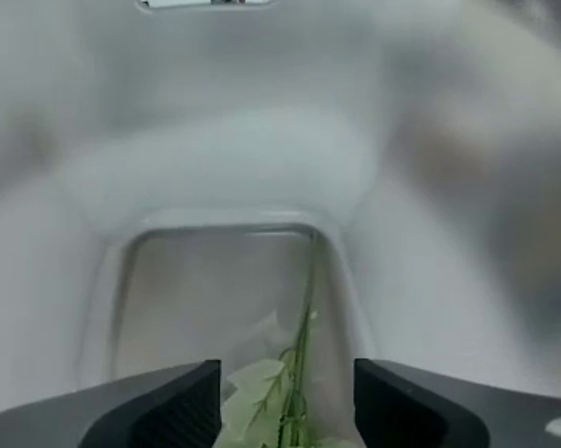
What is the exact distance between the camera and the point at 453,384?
0.048m

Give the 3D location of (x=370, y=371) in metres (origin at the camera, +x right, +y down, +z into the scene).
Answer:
(0.031, 0.050, 0.069)

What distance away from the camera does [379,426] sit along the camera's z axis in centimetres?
5.8

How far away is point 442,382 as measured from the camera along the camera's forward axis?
0.165 feet

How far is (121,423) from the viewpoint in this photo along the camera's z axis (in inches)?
1.52

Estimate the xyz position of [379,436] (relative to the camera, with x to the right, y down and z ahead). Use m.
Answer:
(0.033, 0.071, 0.058)

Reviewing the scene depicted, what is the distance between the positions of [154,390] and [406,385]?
0.073 meters

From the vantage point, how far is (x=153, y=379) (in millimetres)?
61

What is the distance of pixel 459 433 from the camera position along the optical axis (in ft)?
0.103

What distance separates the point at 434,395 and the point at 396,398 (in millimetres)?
12

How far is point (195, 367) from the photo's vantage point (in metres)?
0.077

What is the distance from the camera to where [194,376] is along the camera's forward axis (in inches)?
2.70
